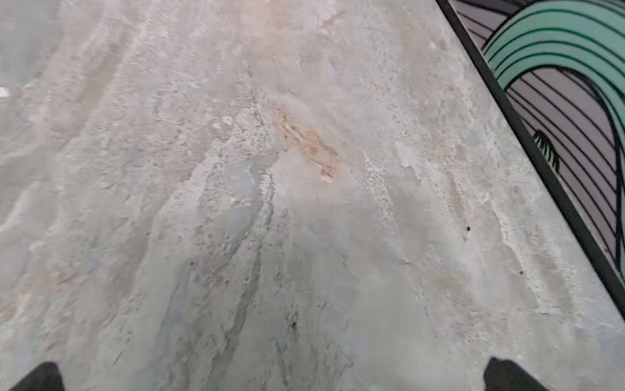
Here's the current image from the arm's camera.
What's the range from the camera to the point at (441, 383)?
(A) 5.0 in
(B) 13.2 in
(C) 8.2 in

C

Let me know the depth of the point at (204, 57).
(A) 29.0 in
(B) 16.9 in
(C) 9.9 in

C

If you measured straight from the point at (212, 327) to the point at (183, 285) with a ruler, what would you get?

0.9 in

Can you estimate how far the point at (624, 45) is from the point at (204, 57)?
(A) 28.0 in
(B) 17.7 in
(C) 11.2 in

C

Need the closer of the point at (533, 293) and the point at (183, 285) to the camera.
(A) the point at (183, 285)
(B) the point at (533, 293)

A

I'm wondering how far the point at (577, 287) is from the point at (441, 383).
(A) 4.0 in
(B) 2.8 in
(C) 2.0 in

A

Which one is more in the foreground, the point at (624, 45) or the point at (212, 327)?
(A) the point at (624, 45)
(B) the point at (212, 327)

B

